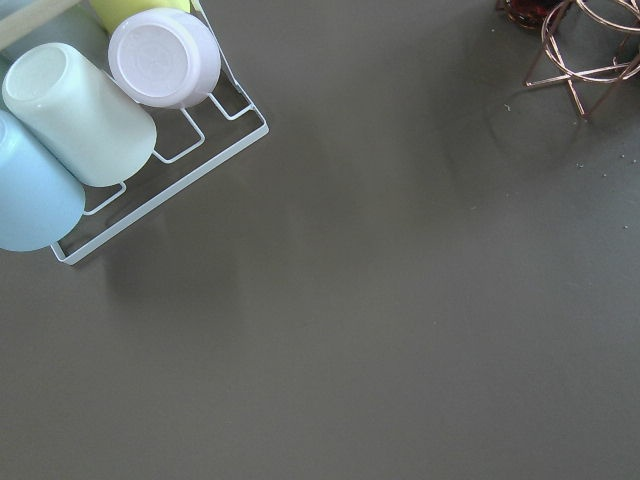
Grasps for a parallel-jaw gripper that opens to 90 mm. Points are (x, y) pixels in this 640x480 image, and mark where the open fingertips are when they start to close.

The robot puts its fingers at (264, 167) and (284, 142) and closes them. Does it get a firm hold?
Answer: No

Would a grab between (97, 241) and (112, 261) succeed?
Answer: No

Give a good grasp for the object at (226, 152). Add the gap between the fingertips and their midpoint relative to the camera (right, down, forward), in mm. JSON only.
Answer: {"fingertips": [[164, 180], [185, 199]], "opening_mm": 30, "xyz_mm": [-138, -50, 442]}

